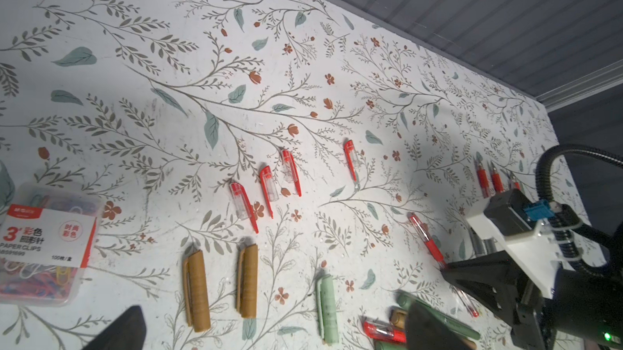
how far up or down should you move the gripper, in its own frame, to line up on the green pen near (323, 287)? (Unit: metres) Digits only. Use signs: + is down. 0.129
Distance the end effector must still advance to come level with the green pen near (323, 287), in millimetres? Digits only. 122
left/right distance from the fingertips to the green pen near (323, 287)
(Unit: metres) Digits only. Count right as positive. 0.051
